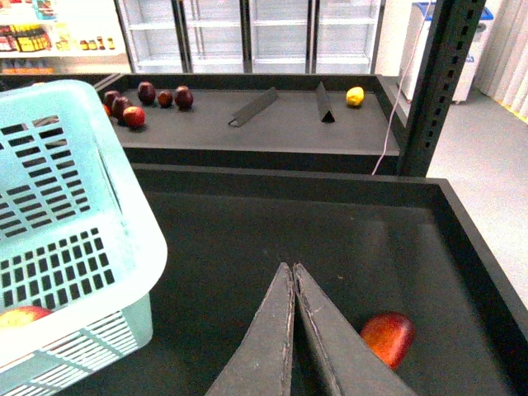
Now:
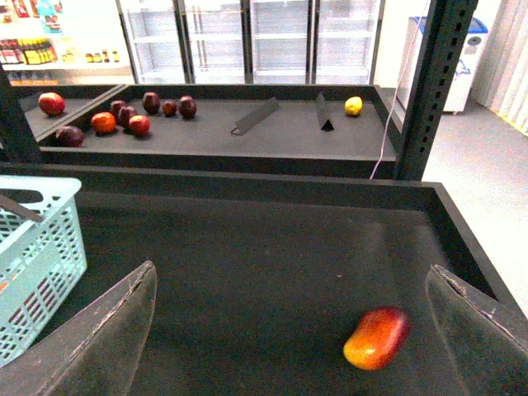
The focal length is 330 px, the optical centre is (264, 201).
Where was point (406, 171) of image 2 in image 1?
[410, 166]
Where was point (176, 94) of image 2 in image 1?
[173, 84]
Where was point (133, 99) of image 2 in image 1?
[128, 89]
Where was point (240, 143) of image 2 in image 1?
[238, 135]
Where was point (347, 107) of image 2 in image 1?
[349, 98]
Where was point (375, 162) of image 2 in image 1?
[378, 156]
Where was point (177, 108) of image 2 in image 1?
[173, 99]
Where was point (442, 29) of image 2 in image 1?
[452, 17]
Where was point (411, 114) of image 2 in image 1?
[416, 106]
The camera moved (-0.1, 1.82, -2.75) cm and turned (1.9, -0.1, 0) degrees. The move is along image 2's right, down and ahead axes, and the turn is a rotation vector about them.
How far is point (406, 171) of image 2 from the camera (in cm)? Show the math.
Same point in image 1: (410, 166)
Lens distortion: small
With the camera's turn undone = (410, 166) rotated by (-1.9, 0.1, 0) degrees = (410, 177)
Disparity in y = 177 - 171 = 6 px, too small to triangulate
Estimated depth ≈ 78.3 cm
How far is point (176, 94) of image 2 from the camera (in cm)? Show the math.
Same point in image 1: (173, 84)
Lens distortion: small
With the camera's turn undone = (173, 84) rotated by (-1.9, 0.1, 0) degrees = (175, 96)
Disparity in y = 96 - 94 = 2 px, too small to triangulate
Estimated depth ≈ 154.8 cm
